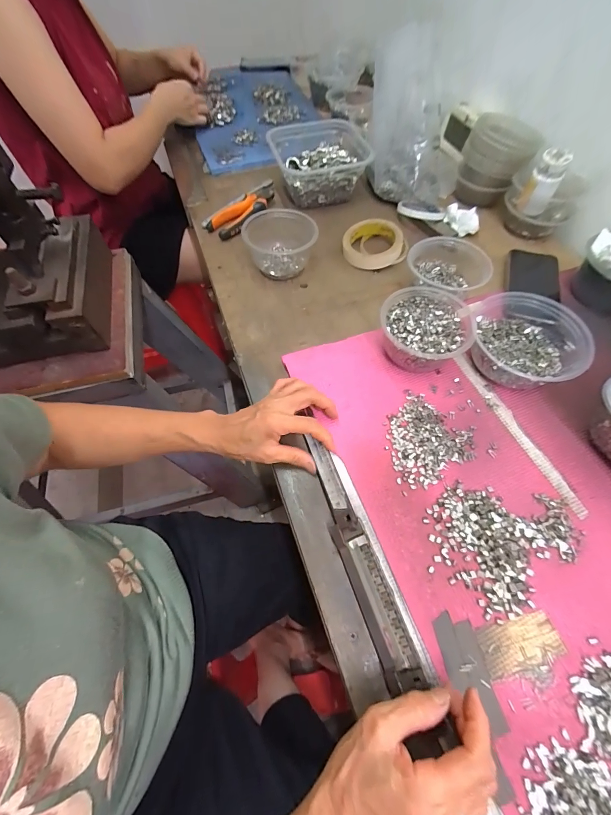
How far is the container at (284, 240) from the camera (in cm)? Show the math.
Opposite edges: (240, 234), (318, 234)
Actual span ~ 12.7 cm
Apparent span = 318 - 240 = 78 px
Focal length ~ 330 px
Distance from the camera = focal length * actual span / apparent span = 330 * 12.7 / 78 = 53.7 cm
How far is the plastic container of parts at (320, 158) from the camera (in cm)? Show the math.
Opposite edges: (273, 155), (373, 155)
Actual span ~ 19.5 cm
Apparent span = 373 - 273 = 100 px
Distance from the camera = focal length * actual span / apparent span = 330 * 19.5 / 100 = 64.3 cm
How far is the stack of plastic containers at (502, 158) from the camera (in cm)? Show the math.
Opposite edges: (515, 118), (467, 205)
Actual span ~ 17.9 cm
Apparent span = sqrt((515 - 467)**2 + (205 - 118)**2) = 99 px
Distance from the camera = focal length * actual span / apparent span = 330 * 17.9 / 99 = 59.7 cm
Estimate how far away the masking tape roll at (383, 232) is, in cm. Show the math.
Opposite edges: (342, 245), (406, 245)
Actual span ~ 11.1 cm
Apparent span = 406 - 342 = 64 px
Distance from the camera = focal length * actual span / apparent span = 330 * 11.1 / 64 = 57.2 cm
